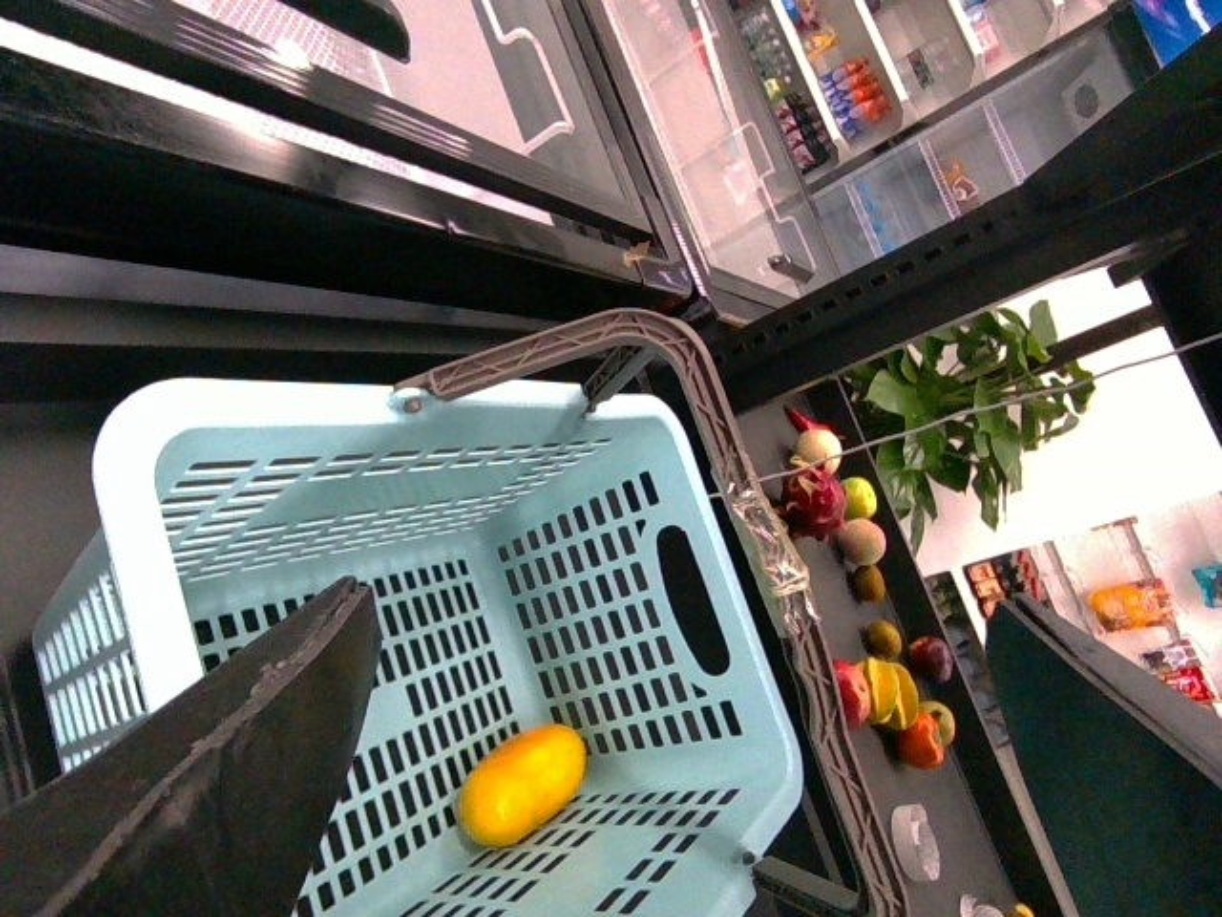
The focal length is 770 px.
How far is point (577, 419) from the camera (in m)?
0.442
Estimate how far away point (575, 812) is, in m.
0.531
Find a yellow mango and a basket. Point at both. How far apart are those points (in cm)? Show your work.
Yellow mango: pixel (520, 784), depth ≈ 48.8 cm
Basket: pixel (631, 476), depth ≈ 54.5 cm
Gap in the image plane ≈ 21.0 cm
Depth gap = 54.5 - 48.8 = 5.7 cm
Straight-line distance = sqrt(gap in the image plane^2 + depth gap^2) = sqrt(21.0^2 + 5.7^2) = 21.8 cm
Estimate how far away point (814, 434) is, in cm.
131.4
